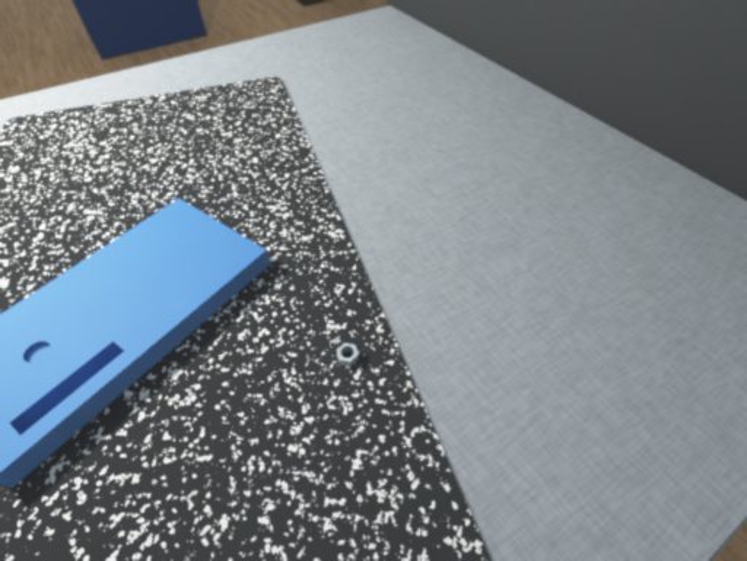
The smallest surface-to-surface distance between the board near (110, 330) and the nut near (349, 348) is 9.4 centimeters.
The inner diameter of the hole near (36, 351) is 1.6 centimeters.
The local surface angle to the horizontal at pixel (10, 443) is 0 deg.
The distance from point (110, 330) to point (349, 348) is 15.7 centimeters.
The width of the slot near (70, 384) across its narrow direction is 1.2 centimeters.
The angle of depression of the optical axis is 51 deg.
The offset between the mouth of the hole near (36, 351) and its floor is 0.4 centimeters.
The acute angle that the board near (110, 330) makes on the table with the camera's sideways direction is 54 deg.
